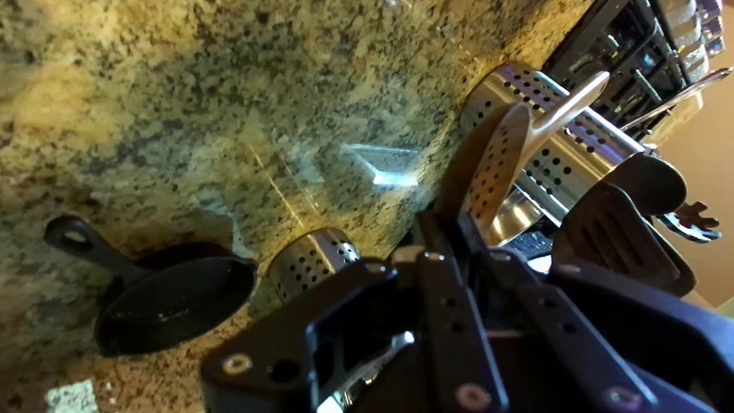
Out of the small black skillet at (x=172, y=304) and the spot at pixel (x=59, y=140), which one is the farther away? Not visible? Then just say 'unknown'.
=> The small black skillet at (x=172, y=304).
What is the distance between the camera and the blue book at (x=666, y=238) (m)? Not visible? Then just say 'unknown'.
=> unknown
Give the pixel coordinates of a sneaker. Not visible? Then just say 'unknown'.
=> unknown
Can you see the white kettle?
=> Nope.
